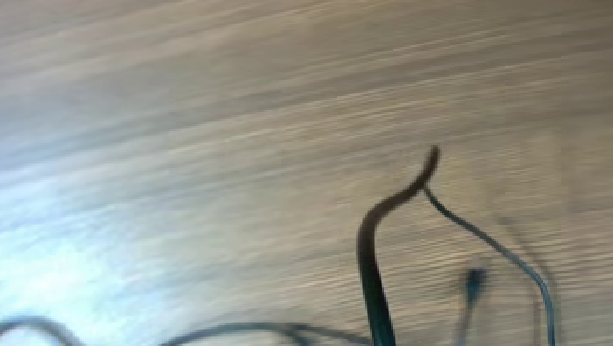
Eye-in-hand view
Q1. Compute the depth of the surface at [526, 89] in camera coordinates. Use centimetres. Tell me briefly.
A1. About 34.3 cm from the camera.

Q2. Determine whether the surface at [442, 100] or the surface at [9, 21] is closer to the camera. Answer in a sentence.
A2. I'd say the surface at [442, 100].

Q3. the depth at the surface at [123, 69] in centimetres? Tell me briefly.
A3. 40.7 cm or so.

Q4. I want to know how far the surface at [442, 100] is from the surface at [123, 69]. Use centimetres. Tell me briefly.
A4. Looks like 21.8 cm.

Q5. Could you work out the distance between the surface at [9, 21] and the surface at [91, 313] in centimetres? Answer in a sentence.
A5. I get 21.8 cm.

Q6. Depth estimate for the surface at [82, 261], please. Use centimetres. Answer in a sentence.
A6. I'd estimate 38.4 cm.

